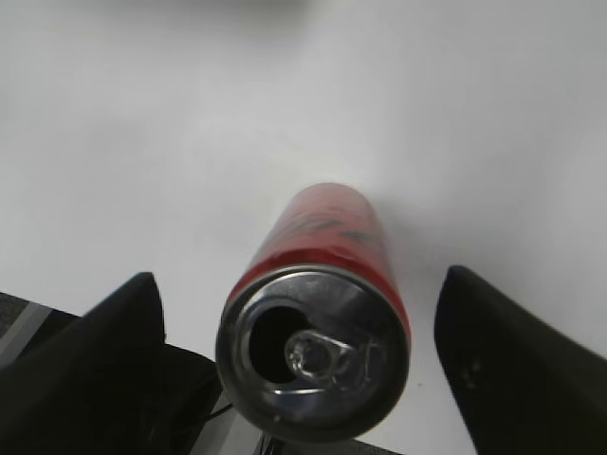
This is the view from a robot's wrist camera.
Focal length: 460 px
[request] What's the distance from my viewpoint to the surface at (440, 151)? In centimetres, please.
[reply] 25.0 centimetres.
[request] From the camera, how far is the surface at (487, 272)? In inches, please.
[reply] 10.2 inches.
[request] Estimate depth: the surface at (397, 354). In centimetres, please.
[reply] 12.8 centimetres.
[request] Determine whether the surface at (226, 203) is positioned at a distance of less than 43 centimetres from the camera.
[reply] Yes.
